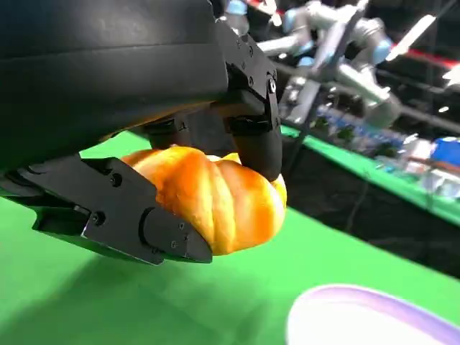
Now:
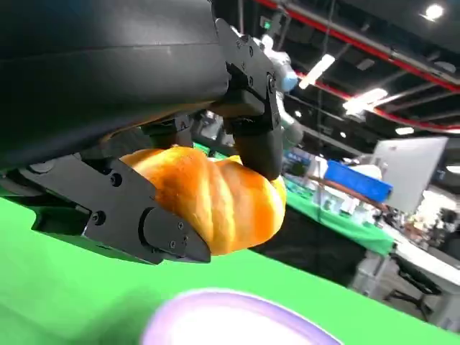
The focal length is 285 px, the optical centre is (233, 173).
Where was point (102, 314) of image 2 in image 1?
[232, 303]
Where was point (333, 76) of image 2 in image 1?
[433, 41]
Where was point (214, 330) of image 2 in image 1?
[351, 331]
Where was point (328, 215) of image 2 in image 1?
[441, 203]
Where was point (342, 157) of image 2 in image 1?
[444, 135]
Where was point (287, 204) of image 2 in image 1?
[389, 190]
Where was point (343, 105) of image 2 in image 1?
[446, 74]
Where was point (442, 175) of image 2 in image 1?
out of view
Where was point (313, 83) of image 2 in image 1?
[405, 52]
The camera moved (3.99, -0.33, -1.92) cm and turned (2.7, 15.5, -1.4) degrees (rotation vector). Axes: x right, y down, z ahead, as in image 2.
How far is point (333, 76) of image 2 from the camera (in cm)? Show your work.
Match in image 1: (433, 41)
Lens distortion: small
Without the rotation = (433, 41) rotated by (-2.7, -15.5, 1.4) degrees = (334, 76)
Parallax in x = 334 - 333 = 1 px, too small to triangulate
Depth ≈ 581.2 cm
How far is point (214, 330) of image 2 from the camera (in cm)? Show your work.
Match in image 1: (351, 331)
Lens distortion: small
Without the rotation = (351, 331) rotated by (-2.7, -15.5, 1.4) degrees = (266, 339)
Parallax in x = 266 - 214 = 52 px
Pixels from centre = 266 - 233 = 33 px
Depth = (focal length * move right - pixels from centre * move ahead) / parallax = (285 * 3.99 - 33 * (-1.92)) / 52 = (1137.15 - (-63.36)) / 52 = 1200.51 / 52 = 23.1 cm
